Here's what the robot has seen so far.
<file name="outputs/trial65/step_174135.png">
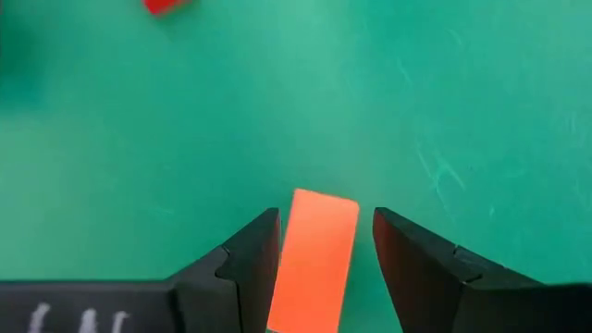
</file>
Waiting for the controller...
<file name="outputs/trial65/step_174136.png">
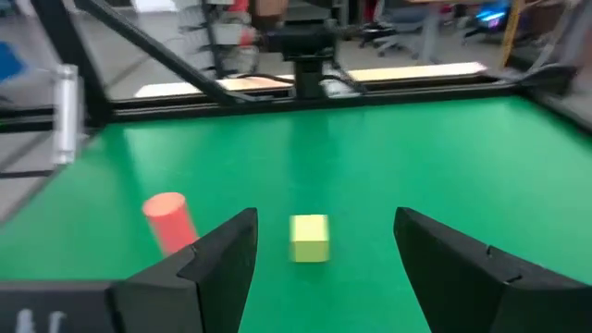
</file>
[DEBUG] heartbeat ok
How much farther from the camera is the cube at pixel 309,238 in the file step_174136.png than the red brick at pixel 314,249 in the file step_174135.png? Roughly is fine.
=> 12 centimeters
